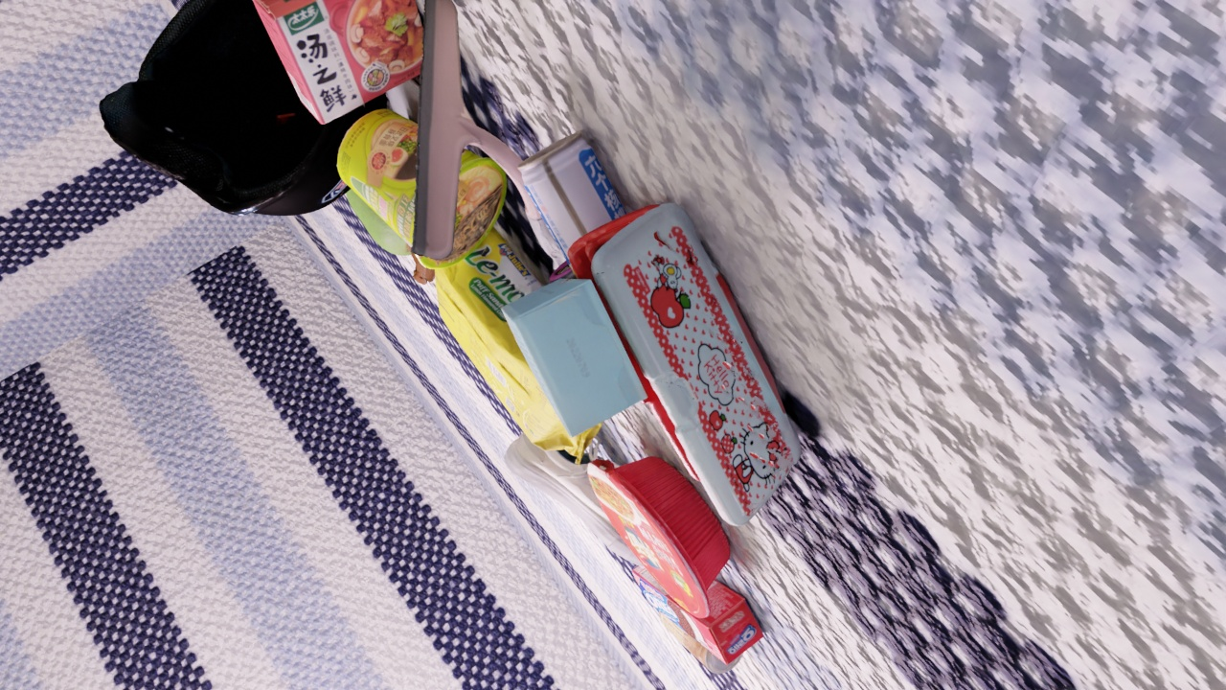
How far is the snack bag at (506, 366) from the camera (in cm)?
86.7
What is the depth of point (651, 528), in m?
0.877
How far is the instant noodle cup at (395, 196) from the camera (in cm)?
78.4
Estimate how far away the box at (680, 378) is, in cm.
55.2
